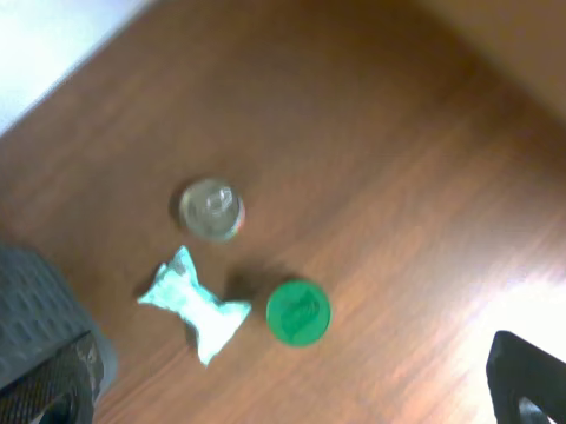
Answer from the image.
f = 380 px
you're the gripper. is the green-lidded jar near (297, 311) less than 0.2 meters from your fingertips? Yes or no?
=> no
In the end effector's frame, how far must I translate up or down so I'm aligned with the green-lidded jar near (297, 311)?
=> 0.184 meters down
